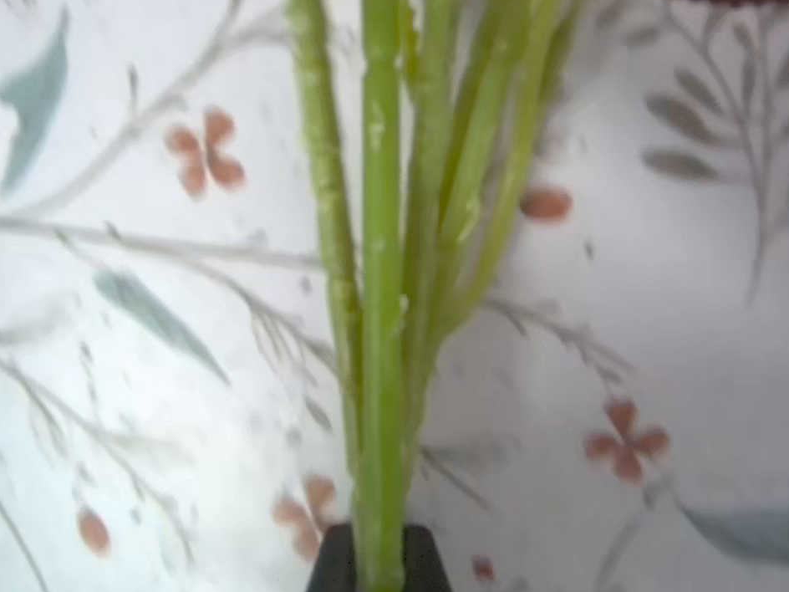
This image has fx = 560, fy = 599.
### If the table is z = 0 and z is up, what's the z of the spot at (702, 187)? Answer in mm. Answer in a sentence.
The spot at (702, 187) is 0 millimeters above the table.

